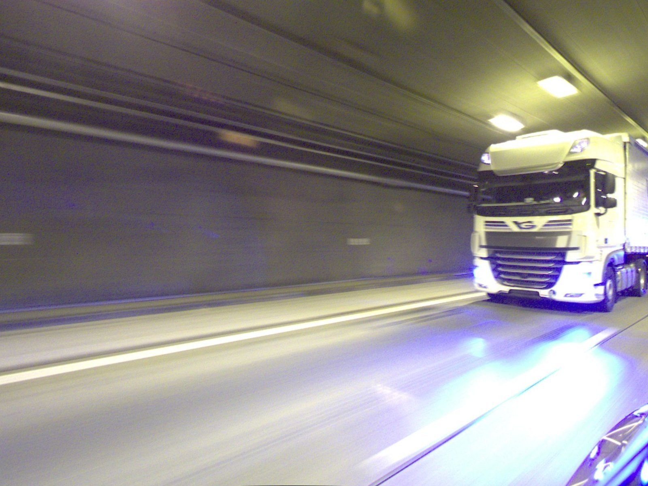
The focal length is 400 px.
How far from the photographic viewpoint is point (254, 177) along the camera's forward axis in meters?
10.9

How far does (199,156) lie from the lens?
976cm

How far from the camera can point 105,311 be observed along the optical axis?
7.33 meters

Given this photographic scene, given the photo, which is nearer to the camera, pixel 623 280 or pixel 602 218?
pixel 602 218

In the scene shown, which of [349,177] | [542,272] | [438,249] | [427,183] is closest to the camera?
[542,272]

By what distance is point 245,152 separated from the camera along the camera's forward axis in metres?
10.4

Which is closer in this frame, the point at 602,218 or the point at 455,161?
the point at 602,218

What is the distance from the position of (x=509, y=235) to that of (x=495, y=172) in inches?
60.1

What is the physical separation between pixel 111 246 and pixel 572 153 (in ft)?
32.3

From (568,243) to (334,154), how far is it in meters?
6.43

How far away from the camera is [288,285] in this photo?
38.3 feet

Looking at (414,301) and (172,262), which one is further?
(414,301)

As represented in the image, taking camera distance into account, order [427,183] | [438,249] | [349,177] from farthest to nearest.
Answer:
1. [438,249]
2. [427,183]
3. [349,177]

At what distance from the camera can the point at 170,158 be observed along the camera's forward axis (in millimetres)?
9235

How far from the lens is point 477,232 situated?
998cm

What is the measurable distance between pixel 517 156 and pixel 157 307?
27.9 feet

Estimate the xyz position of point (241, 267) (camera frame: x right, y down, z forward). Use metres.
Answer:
(-2.22, 0.63, 10.56)

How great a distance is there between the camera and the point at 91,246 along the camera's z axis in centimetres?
798

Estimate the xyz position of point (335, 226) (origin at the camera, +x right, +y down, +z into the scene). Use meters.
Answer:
(0.36, -0.52, 13.15)

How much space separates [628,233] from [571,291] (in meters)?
2.53

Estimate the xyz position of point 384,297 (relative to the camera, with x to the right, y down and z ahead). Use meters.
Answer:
(1.53, 1.35, 10.49)

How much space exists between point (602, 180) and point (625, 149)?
0.77 meters

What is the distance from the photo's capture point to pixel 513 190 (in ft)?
35.2
